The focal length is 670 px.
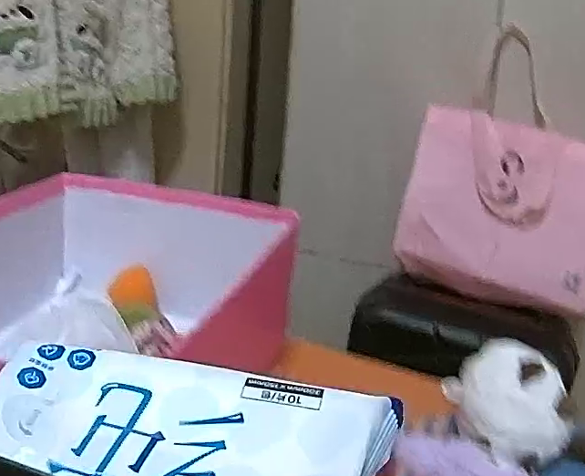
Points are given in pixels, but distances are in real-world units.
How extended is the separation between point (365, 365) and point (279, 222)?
0.438ft

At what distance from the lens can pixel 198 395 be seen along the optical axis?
0.541 feet

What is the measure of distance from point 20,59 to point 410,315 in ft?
2.38

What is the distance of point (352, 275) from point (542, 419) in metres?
0.84

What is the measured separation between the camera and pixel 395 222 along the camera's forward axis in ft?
3.90

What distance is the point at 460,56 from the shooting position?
3.552 ft

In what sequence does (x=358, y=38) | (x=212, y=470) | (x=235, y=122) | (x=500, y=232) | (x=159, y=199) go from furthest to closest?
1. (x=235, y=122)
2. (x=358, y=38)
3. (x=500, y=232)
4. (x=159, y=199)
5. (x=212, y=470)

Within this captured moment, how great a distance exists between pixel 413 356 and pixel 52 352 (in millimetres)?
871

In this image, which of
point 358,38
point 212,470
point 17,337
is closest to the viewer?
point 212,470

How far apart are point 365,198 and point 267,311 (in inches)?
30.22

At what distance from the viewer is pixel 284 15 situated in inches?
51.54

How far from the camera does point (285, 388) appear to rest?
0.17m

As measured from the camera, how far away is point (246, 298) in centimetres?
38.3

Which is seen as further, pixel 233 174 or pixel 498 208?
pixel 233 174

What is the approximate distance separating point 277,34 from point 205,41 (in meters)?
0.14

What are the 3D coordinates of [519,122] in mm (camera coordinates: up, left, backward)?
(199, -380, -1078)

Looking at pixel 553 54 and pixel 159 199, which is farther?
pixel 553 54

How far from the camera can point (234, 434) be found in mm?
154

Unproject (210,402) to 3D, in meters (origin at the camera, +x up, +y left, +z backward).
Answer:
(-0.040, 0.020, -0.163)

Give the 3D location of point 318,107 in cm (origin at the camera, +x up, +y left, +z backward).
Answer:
(22.9, -5.0, -118.0)

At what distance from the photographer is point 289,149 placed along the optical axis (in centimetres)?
121.6

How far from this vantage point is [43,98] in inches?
41.26

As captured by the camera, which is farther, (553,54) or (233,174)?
(233,174)
